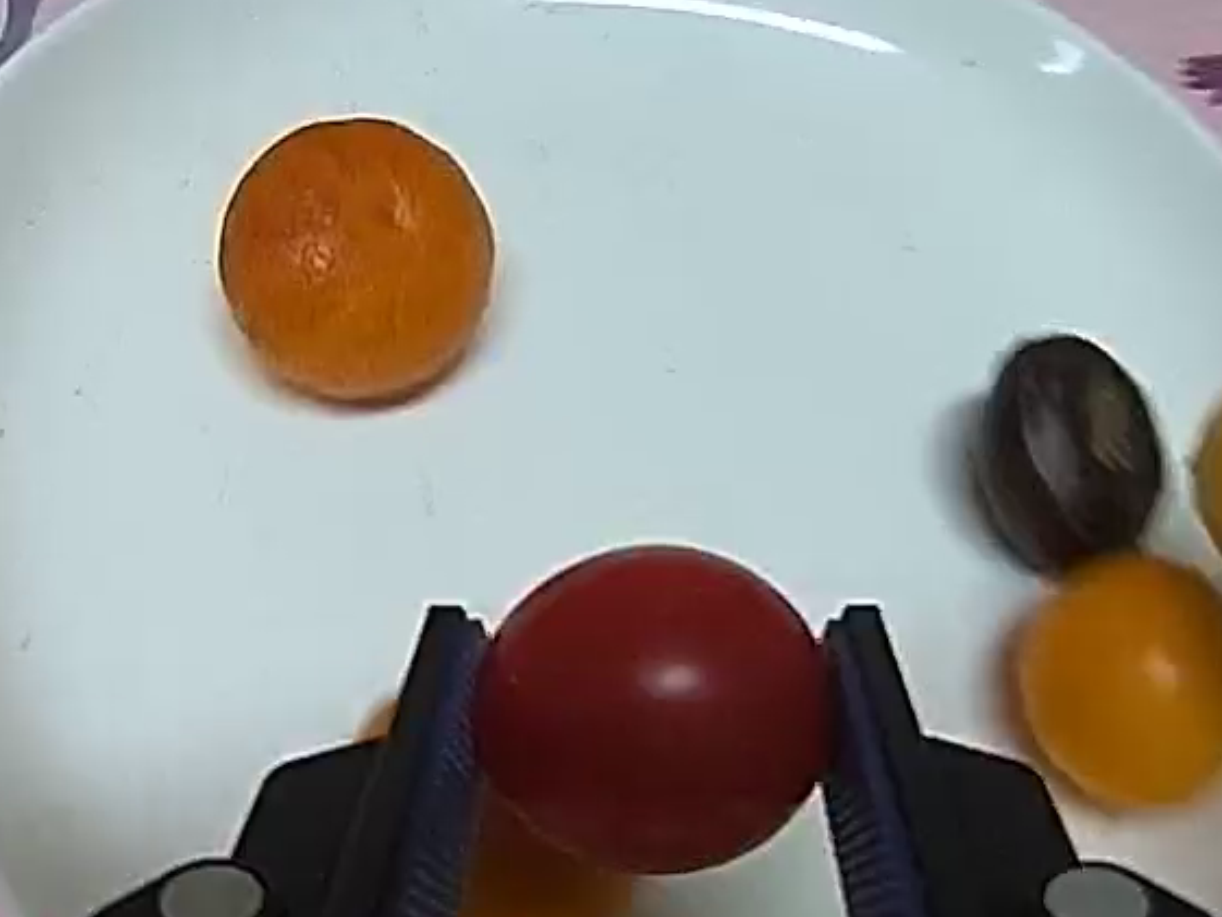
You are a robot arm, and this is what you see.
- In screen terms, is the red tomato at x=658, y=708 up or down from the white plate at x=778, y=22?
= down
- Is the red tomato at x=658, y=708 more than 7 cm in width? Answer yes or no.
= no
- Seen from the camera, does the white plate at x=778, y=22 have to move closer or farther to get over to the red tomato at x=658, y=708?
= closer
